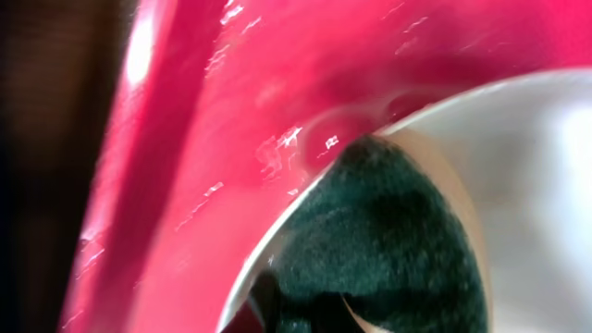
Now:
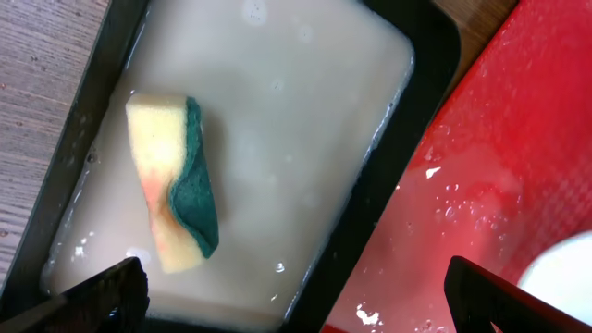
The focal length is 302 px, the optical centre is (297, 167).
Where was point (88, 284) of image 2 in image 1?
on the gripper
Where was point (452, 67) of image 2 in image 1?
out of view
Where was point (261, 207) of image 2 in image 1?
out of view
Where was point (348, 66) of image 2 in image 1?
out of view
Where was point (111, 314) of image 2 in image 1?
on the gripper
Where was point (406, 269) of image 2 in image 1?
out of view
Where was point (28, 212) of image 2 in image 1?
out of view
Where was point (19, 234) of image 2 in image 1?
out of view
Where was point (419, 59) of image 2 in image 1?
out of view
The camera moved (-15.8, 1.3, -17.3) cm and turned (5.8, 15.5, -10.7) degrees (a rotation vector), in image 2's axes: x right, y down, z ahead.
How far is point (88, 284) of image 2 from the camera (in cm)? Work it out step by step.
In image 1: it moves with the camera, so can't triangulate
Depth by eye ≈ 7.4 cm
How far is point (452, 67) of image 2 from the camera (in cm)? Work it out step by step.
In image 1: out of view, so can't triangulate
Depth by eye ≈ 19.9 cm
